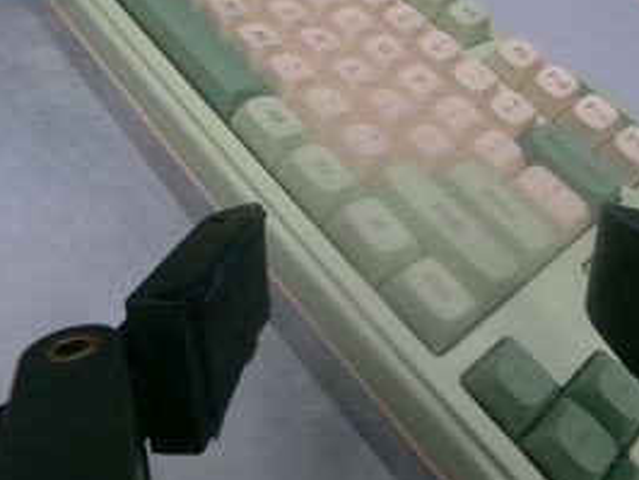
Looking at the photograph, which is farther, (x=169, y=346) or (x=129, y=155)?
(x=129, y=155)

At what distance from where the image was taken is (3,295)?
14.3cm

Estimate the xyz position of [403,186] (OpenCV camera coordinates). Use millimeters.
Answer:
(25, -15, 149)

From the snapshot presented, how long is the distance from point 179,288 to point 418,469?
0.300ft

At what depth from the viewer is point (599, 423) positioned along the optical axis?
0.12 m

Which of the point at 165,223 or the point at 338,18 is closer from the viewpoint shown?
the point at 165,223

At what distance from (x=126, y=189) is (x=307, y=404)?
8.6 centimetres

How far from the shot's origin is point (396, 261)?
0.14 metres

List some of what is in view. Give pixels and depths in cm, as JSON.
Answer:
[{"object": "keyboard", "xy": [358, 92], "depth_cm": 17.3}, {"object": "Ctrl key", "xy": [430, 285], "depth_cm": 13.1}]

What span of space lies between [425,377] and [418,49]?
0.404ft

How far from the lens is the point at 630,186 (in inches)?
6.76

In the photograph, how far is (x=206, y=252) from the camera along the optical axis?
0.267ft

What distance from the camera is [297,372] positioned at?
0.14 metres

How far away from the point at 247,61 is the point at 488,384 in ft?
0.41

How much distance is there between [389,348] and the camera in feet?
0.42

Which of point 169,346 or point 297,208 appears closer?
point 169,346

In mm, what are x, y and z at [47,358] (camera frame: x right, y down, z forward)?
(-33, 14, 69)

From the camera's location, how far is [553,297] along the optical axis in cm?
14.2
